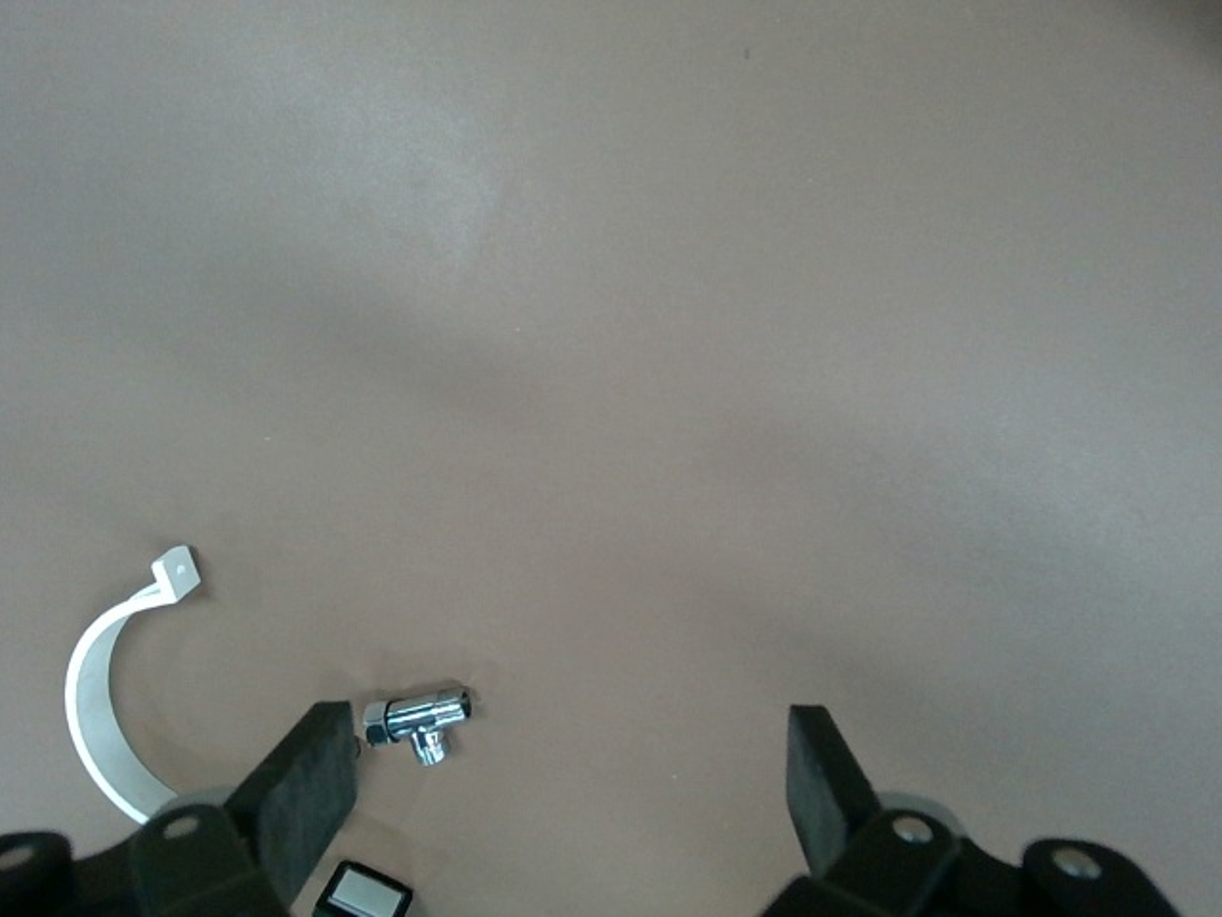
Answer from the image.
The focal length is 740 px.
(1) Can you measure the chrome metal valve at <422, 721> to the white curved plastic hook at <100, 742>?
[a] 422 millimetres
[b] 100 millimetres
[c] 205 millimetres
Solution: [c] 205 millimetres
